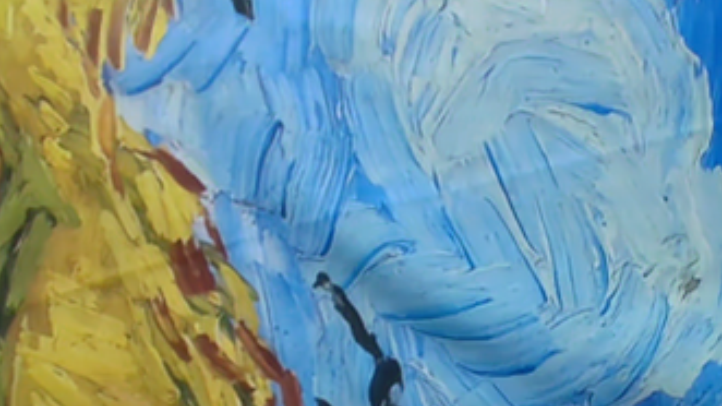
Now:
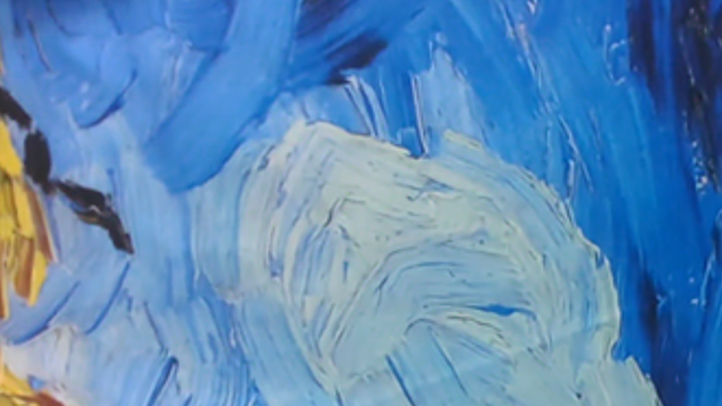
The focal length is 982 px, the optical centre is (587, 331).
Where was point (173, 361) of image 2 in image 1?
[278, 124]
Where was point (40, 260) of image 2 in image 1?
[162, 17]
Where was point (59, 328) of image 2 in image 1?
[173, 83]
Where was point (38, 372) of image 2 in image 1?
[152, 125]
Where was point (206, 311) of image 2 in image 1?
[316, 80]
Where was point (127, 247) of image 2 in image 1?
[247, 13]
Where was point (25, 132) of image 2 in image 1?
out of view
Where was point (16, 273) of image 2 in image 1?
[137, 27]
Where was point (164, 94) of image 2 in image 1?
out of view
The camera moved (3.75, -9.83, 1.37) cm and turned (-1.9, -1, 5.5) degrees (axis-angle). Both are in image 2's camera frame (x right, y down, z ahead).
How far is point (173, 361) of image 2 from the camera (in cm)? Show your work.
Same point in image 1: (278, 124)
Lens distortion: small
With the camera's turn undone = (278, 124) rotated by (1.9, 1, -5.5) degrees = (275, 121)
Shift in y = 121 - 361 = -240 px
Pixels from centre = 121 - 331 = -210 px
Depth = (focal length · move down - pixels from centre · move ahead) / shift = (982 · (-9.83) - (-210) · 1.37) / (-240) = (-9653.06 - (-287.7)) / (-240) = -9365.36 / (-240) = 39.0 cm
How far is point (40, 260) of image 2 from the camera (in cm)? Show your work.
Same point in image 1: (162, 17)
Lens distortion: small
With the camera's turn undone = (162, 17) rotated by (1.9, 1, -5.5) degrees = (148, 25)
Shift in y = 25 - 260 = -235 px
Pixels from centre = 25 - 331 = -306 px
Depth = (focal length · move down - pixels from centre · move ahead) / shift = (982 · (-9.83) - (-306) · 1.37) / (-235) = (-9653.06 - (-419.22)) / (-235) = -9233.84 / (-235) = 39.3 cm
